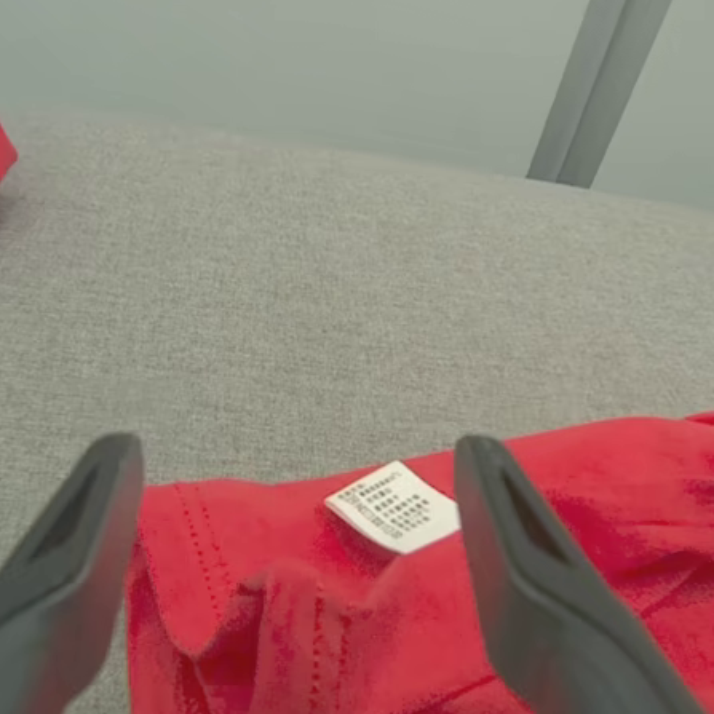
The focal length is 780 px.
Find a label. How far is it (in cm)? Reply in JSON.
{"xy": [392, 503], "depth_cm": 18.8}
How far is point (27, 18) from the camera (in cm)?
61.8
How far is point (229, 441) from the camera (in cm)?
22.5
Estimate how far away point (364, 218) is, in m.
0.33
